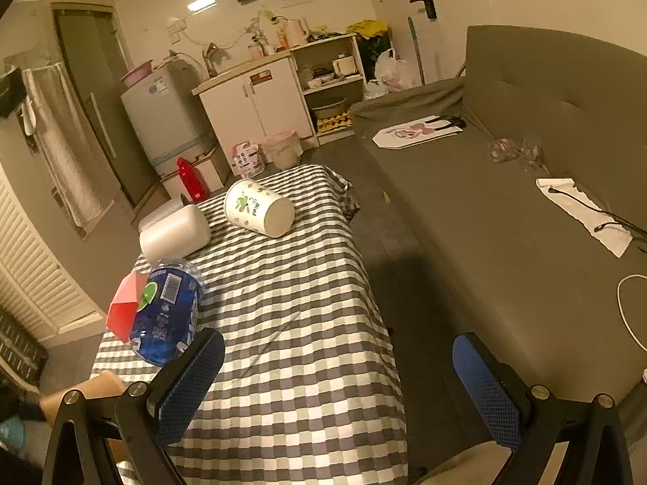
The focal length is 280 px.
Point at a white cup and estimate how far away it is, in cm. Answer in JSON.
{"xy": [251, 207], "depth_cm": 32.8}
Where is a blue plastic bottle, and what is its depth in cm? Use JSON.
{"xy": [165, 321], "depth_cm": 21.0}
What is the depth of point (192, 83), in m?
1.651
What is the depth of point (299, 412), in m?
0.179
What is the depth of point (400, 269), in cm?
97.4
